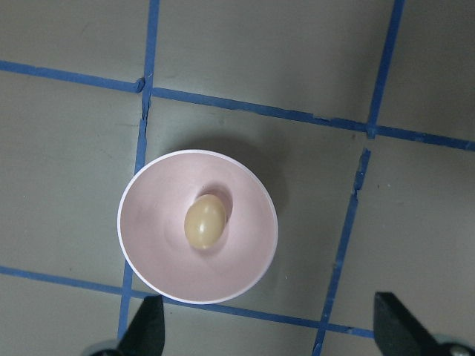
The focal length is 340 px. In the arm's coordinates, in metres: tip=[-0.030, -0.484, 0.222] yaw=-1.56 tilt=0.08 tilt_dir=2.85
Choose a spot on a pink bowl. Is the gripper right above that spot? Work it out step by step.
Pink bowl: pixel (185, 274)
Spot straight below the gripper: (257, 203)
Error right in the picture ≈ -0.075 m
Error up in the picture ≈ -0.076 m
Picture right, in the arm's axes = (cos(yaw), sin(yaw)) = (cos(-1.56), sin(-1.56)) = (0.011, -1.000)
Picture up, in the arm's axes = (-sin(yaw), cos(yaw)) = (1.000, 0.011)
Move = error right × picture right + error up × picture up = -0.075 × (0.011, -1.000) + (-0.076) × (1.000, 0.011) = (-0.077, 0.074) m
New position = tip + move = (-0.030, -0.484) + (-0.077, 0.074) = (-0.107, -0.410) m
Distance to move = √((-0.077)² + 0.074²) = 0.107 m
Lined up (within 0.02 m)? 0.107 ≥ 0.02, so no
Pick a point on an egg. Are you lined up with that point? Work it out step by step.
Egg: pixel (205, 219)
Spot straight below the gripper: (257, 203)
Error right in the picture ≈ -0.052 m
Error up in the picture ≈ -0.017 m
Picture right, in the arm's axes = (cos(yaw), sin(yaw)) = (cos(-1.56), sin(-1.56)) = (0.011, -1.000)
Picture up, in the arm's axes = (-sin(yaw), cos(yaw)) = (1.000, 0.011)
Move = error right × picture right + error up × picture up = -0.052 × (0.011, -1.000) + (-0.017) × (1.000, 0.011) = (-0.018, 0.052) m
New position = tip + move = (-0.030, -0.484) + (-0.018, 0.052) = (-0.048, -0.432) m
Distance to move = √((-0.018)² + 0.052²) = 0.055 m
Lined up (within 0.02 m)? 0.055 ≥ 0.02, so no
